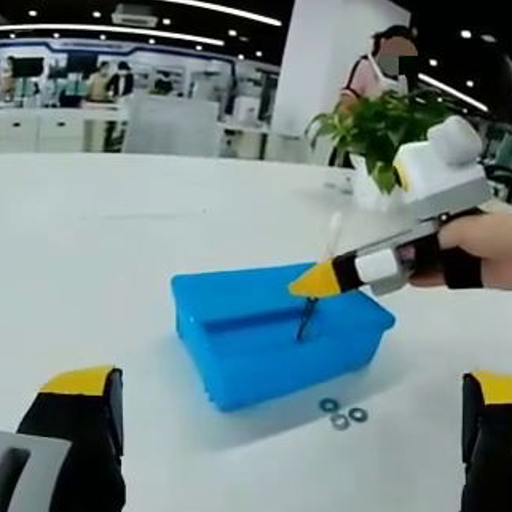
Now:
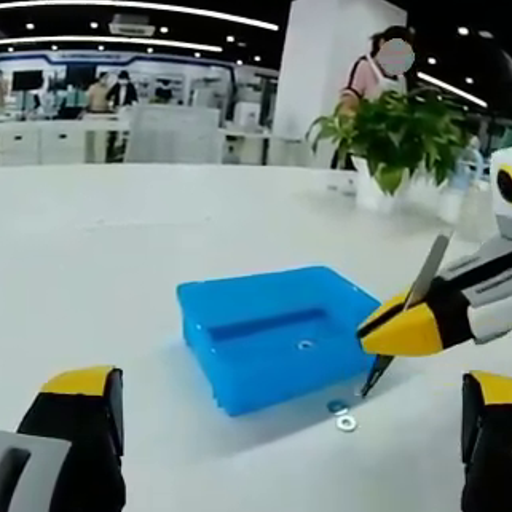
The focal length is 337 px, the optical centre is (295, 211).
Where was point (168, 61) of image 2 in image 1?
[169, 53]
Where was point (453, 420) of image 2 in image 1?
[451, 419]
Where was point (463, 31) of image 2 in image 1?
[465, 34]
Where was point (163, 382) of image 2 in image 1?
[156, 374]
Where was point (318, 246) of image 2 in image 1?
[313, 243]
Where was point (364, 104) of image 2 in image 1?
[364, 103]
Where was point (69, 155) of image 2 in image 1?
[67, 143]
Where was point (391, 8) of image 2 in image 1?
[395, 8]
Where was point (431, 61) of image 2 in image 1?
[432, 62]
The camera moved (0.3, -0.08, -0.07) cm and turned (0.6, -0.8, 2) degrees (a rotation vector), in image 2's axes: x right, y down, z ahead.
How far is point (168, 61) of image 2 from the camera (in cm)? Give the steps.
In image 1: (169, 53)
Lens distortion: too large to triangulate
Depth ≈ 443.3 cm
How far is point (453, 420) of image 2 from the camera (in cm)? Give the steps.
In image 1: (451, 419)
Lens distortion: too large to triangulate
Depth ≈ 22.1 cm
